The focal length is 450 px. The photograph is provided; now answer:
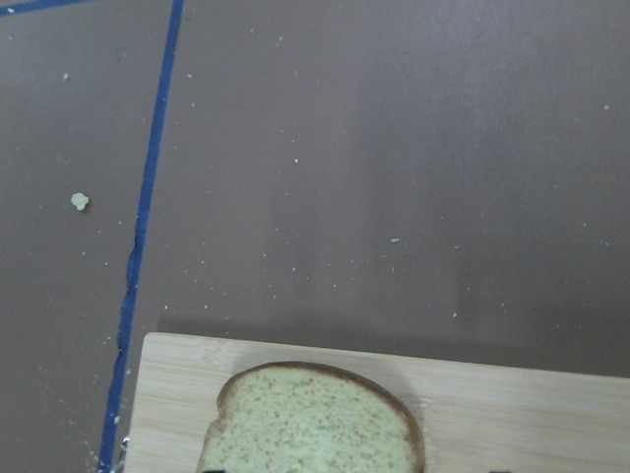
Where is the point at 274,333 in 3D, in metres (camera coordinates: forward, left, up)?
(0.272, 0.025, -0.059)

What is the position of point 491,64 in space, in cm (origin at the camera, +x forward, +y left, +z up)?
(26.6, -10.3, 10.0)

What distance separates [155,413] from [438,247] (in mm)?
191

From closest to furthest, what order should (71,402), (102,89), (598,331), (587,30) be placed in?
(598,331) → (587,30) → (71,402) → (102,89)

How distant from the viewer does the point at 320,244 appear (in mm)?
275

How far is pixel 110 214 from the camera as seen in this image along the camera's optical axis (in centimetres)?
32.5

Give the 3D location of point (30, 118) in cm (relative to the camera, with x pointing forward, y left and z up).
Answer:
(36.8, 23.2, 9.4)

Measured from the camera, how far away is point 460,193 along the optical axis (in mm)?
257

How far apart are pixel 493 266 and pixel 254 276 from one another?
5.50 inches

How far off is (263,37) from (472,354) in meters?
0.245

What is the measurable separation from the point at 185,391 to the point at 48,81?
280 mm

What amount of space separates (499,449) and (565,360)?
0.055 m

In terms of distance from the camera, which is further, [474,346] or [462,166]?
[462,166]

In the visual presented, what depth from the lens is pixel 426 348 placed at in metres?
0.245

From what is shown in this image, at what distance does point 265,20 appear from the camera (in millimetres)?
320

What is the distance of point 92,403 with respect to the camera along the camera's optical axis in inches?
11.75

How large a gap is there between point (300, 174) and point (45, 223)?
0.664 ft

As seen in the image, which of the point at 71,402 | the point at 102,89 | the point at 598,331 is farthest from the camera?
the point at 102,89

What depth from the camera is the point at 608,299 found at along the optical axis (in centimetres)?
22.6

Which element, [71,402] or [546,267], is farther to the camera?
[71,402]

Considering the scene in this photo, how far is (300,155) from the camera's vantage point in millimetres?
291

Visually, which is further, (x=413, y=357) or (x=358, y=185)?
(x=358, y=185)

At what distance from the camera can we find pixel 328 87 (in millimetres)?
295
